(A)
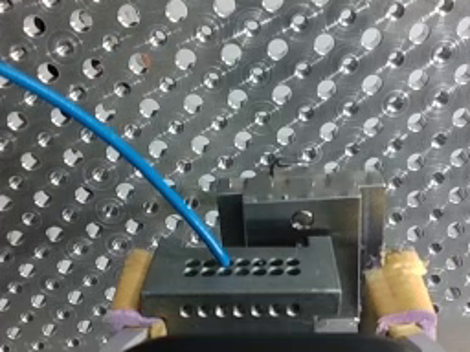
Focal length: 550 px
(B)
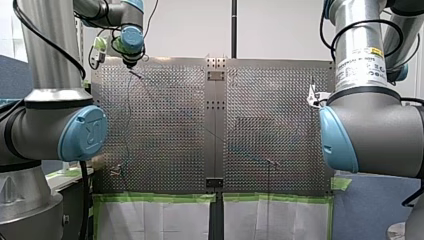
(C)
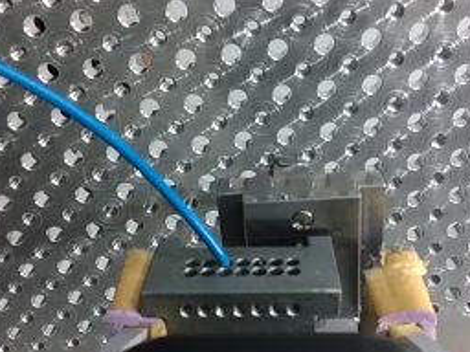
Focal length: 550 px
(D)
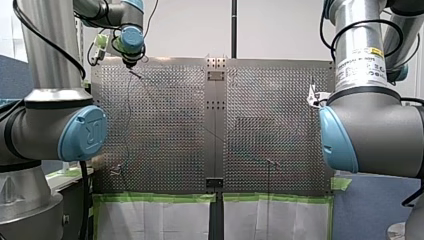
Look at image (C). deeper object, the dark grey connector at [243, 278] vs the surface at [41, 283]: the surface at [41, 283]
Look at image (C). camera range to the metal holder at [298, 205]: 12.3 centimetres
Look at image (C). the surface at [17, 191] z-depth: 27.1 centimetres
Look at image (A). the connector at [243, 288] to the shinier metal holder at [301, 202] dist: 2.5 centimetres
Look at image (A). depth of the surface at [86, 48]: 23.9 centimetres
